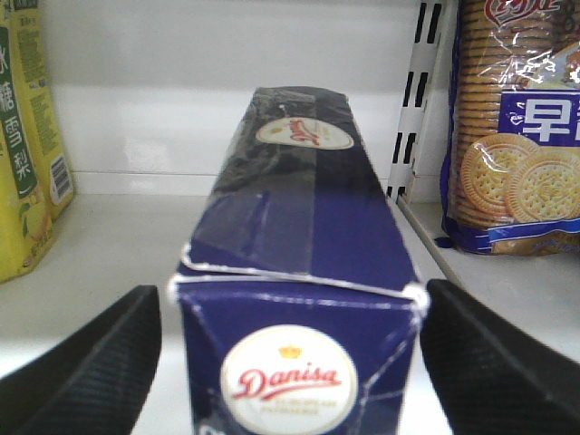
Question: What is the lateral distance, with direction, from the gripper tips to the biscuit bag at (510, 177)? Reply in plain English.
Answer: The left-right offset of the biscuit bag at (510, 177) with respect to the end effector is 5.6 in right.

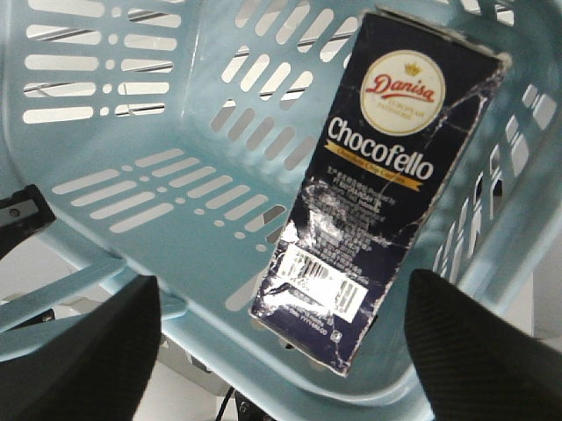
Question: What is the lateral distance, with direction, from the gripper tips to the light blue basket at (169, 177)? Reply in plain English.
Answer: The left-right offset of the light blue basket at (169, 177) with respect to the end effector is 3.1 in left.

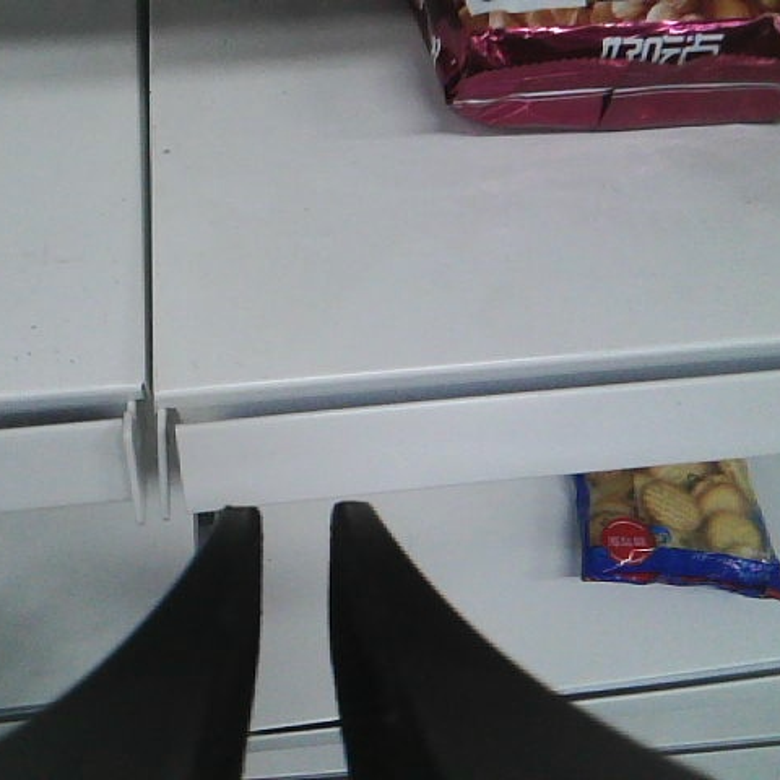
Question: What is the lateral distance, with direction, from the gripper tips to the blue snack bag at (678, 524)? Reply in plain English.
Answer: The left-right offset of the blue snack bag at (678, 524) with respect to the end effector is 9.2 in right.

